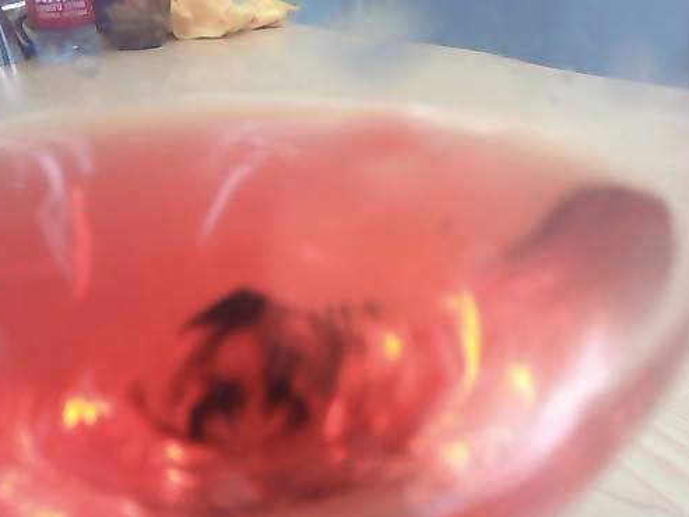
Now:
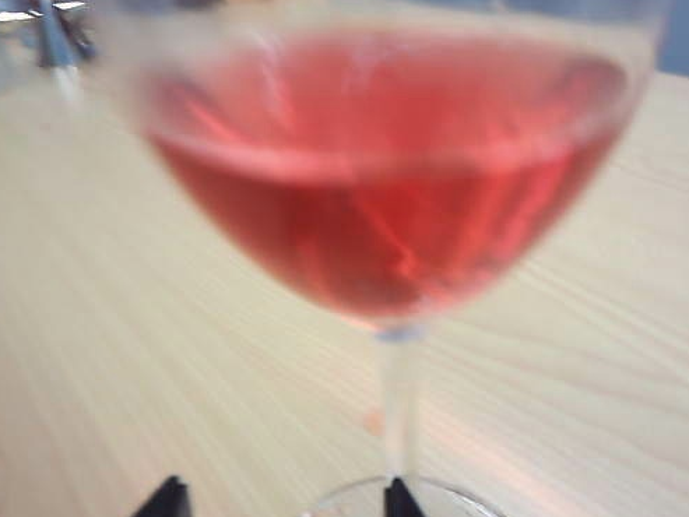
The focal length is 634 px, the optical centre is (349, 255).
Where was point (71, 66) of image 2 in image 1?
[11, 65]
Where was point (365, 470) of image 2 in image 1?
out of view
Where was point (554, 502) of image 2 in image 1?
out of view
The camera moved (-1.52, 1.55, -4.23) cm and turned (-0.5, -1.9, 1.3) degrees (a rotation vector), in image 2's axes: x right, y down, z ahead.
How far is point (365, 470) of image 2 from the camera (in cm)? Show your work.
Same point in image 1: out of view, so can't triangulate
Depth by eye: about 20.7 cm
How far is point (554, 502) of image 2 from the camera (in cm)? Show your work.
Same point in image 1: out of view, so can't triangulate
Depth by eye: about 19.7 cm
